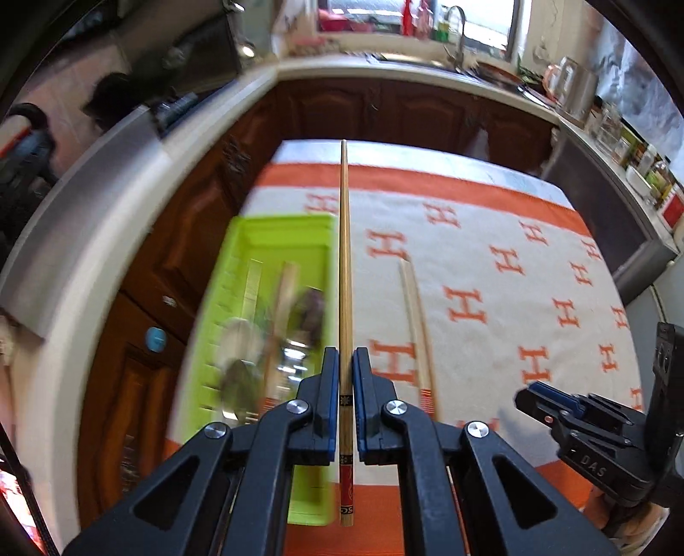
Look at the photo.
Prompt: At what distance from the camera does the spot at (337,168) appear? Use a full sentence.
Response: Measured from the camera, the spot at (337,168) is 420 mm away.

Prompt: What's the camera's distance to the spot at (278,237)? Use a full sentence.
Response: Relative to the camera, the spot at (278,237) sits at a depth of 312 mm.

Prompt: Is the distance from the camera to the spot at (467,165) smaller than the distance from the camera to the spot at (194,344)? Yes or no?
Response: no

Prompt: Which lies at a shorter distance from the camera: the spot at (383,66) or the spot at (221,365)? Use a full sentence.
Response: Of the spot at (221,365) and the spot at (383,66), the one nearer the lens is the spot at (221,365).

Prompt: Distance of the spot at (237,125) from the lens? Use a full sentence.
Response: The spot at (237,125) has a depth from the camera of 506 mm.

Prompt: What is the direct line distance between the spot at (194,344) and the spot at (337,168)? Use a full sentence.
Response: The actual distance between the spot at (194,344) and the spot at (337,168) is close to 354 mm.

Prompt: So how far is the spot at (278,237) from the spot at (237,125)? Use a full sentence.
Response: A string stretched from the spot at (278,237) to the spot at (237,125) would measure 420 mm.

